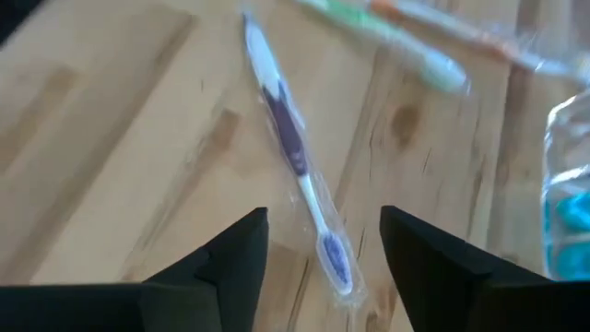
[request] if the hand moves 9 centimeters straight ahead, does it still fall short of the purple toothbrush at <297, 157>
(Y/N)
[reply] N
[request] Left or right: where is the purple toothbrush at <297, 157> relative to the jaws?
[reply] Left
